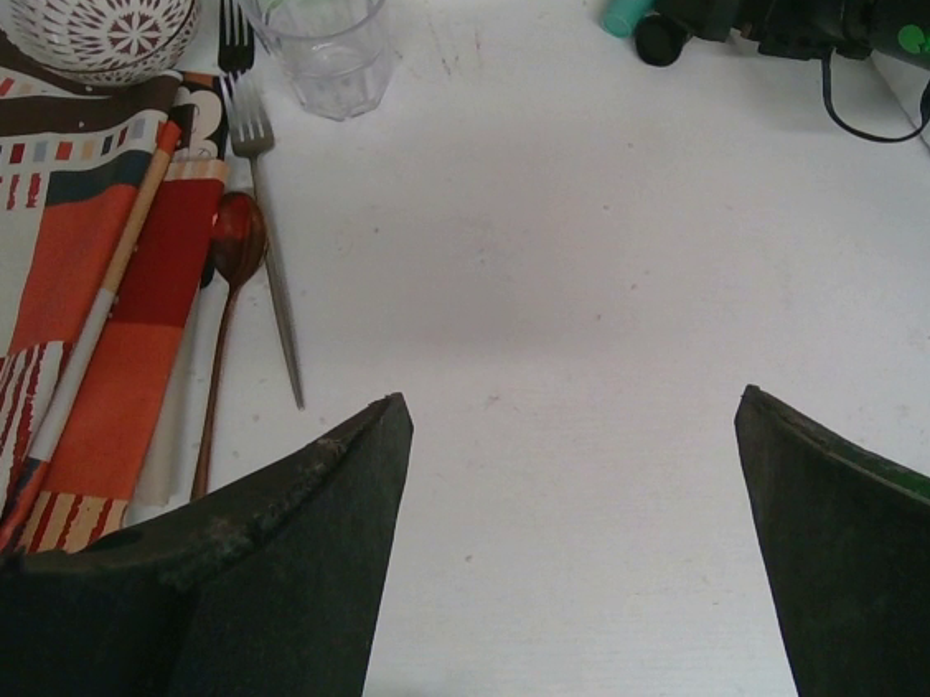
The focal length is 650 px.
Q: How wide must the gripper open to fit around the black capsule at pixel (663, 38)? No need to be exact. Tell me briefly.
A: Just about 4cm.
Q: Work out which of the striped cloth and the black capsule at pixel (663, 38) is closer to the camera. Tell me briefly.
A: The striped cloth is closer to the camera.
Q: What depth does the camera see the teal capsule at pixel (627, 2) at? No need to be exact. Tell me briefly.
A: The depth is 45cm.
